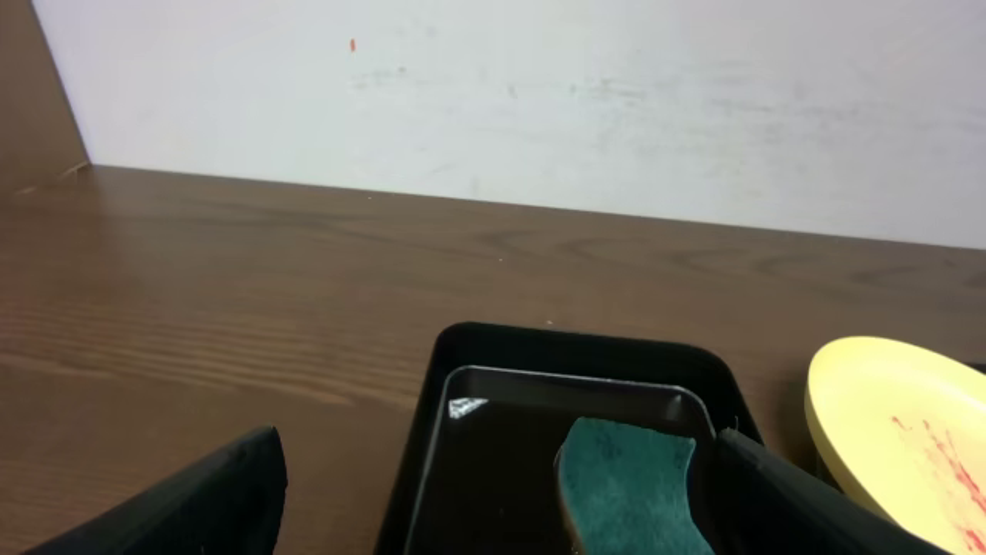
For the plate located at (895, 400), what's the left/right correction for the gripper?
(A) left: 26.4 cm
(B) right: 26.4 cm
B
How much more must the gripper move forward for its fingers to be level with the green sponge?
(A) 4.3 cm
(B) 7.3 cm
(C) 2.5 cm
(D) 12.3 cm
D
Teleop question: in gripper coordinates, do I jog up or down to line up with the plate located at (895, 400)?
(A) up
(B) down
B
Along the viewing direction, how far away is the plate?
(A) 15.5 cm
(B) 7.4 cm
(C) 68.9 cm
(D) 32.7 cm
D
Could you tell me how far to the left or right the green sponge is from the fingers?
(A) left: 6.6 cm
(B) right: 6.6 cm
B
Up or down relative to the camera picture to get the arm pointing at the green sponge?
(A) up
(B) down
B
